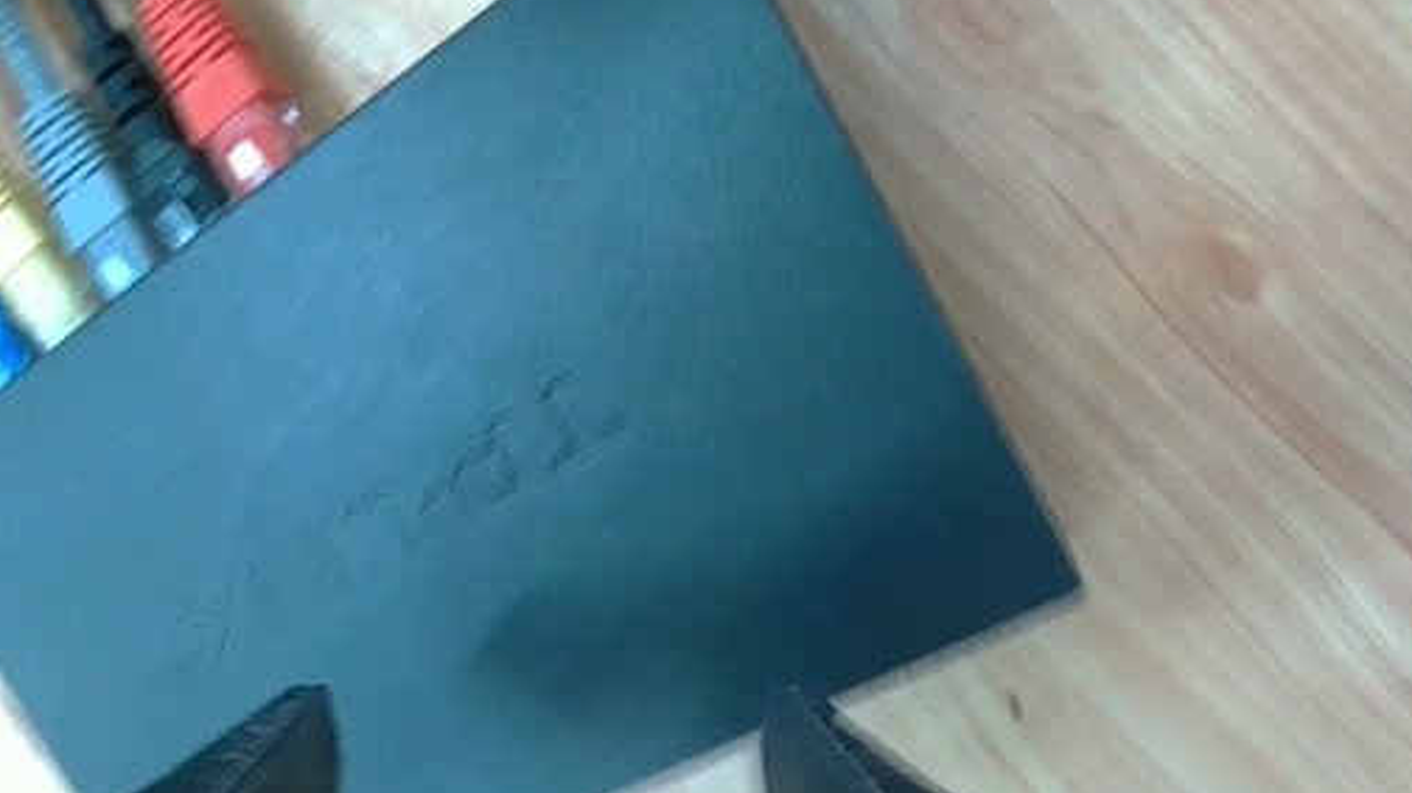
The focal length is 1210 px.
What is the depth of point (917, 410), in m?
0.146
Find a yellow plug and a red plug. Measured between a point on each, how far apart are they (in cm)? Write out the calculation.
Yellow plug: at (12, 253), depth ≈ 18.7 cm
Red plug: at (236, 113), depth ≈ 17.2 cm
Gap across the image ≈ 4.2 cm
Depth gap = 18.7 - 17.2 = 1.5 cm
Distance = sqrt(gap across the image^2 + depth gap^2) = sqrt(4.2^2 + 1.5^2) = 4.5 cm
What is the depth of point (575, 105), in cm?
14.9
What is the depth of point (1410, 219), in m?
0.147
